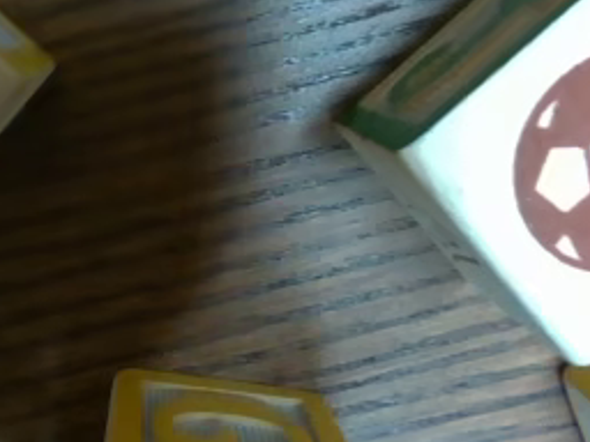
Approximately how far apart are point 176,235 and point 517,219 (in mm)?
45

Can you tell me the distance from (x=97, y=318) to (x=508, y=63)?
0.062 metres

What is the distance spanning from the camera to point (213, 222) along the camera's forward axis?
0.101m

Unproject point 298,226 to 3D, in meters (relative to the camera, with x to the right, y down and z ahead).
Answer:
(0.000, 0.001, 0.103)

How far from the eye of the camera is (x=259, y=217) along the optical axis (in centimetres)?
10.2

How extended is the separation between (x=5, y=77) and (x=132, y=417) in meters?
0.044

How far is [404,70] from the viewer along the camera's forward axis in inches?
3.75

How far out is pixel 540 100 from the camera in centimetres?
7.2

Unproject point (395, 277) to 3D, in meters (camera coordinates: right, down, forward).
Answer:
(0.013, 0.008, 0.107)

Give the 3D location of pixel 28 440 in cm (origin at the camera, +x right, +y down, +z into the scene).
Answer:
(-3.9, 3.2, 10.4)

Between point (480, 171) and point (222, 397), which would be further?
point (222, 397)

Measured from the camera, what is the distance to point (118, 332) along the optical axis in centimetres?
10.2

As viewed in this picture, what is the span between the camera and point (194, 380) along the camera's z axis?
10.3 centimetres

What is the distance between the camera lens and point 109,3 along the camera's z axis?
0.093m

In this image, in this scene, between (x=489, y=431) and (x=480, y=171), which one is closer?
(x=480, y=171)

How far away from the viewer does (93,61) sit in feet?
0.307

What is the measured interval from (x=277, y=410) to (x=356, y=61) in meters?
0.047

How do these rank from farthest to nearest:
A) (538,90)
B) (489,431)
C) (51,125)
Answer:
(489,431) > (51,125) > (538,90)

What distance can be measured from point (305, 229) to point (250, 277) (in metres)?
0.010

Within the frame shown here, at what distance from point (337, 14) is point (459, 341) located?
4.9 cm

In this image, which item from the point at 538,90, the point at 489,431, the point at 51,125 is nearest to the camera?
the point at 538,90

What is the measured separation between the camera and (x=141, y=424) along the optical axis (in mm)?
87

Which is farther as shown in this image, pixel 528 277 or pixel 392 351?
pixel 392 351
